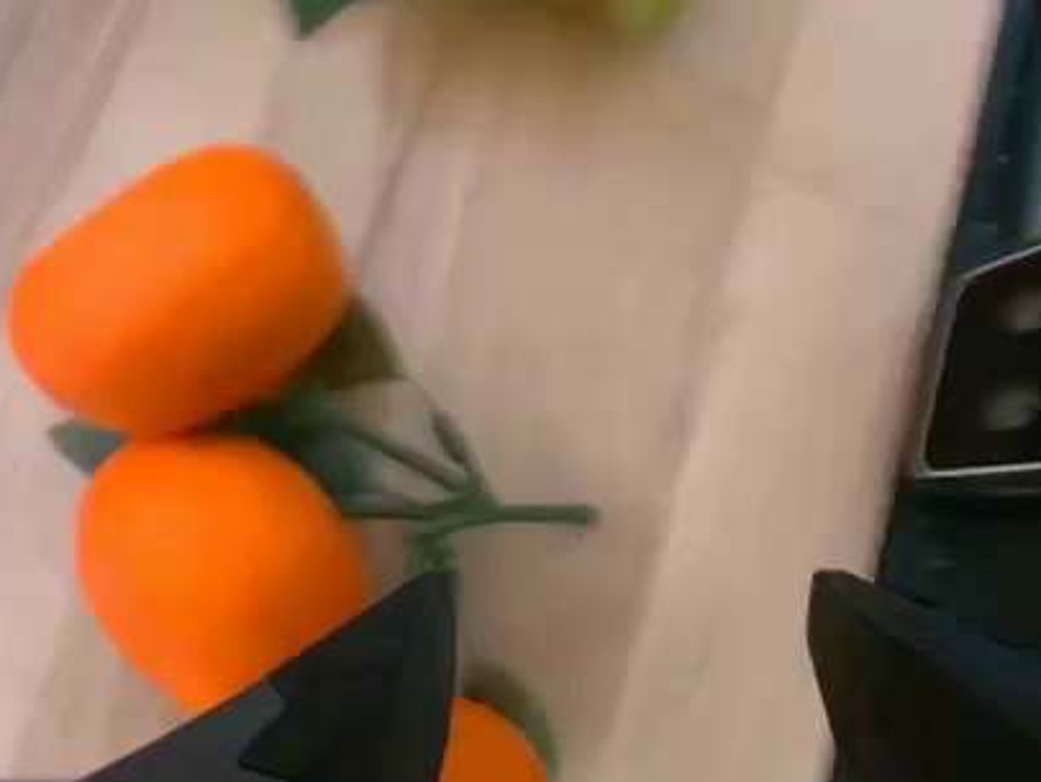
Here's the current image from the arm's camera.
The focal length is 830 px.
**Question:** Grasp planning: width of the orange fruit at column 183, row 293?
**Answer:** Approximately 4.1 cm.

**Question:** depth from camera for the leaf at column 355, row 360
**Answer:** I'd estimate 14.7 cm.

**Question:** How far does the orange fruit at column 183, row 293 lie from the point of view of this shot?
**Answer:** Roughly 9.6 cm.

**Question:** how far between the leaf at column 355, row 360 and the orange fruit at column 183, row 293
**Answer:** 5.1 cm

